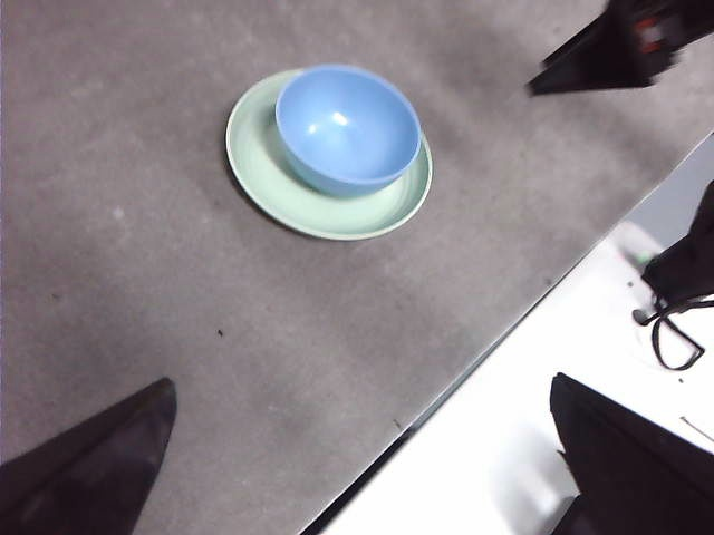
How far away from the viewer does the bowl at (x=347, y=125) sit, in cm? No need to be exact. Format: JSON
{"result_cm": 52}

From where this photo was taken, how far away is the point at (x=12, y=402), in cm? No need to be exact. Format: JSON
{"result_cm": 35}

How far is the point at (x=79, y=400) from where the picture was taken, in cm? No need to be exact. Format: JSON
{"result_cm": 36}

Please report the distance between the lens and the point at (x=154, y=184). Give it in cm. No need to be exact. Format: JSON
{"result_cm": 45}

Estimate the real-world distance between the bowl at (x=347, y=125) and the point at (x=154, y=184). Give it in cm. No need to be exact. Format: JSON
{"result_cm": 20}

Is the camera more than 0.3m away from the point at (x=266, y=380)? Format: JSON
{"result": true}

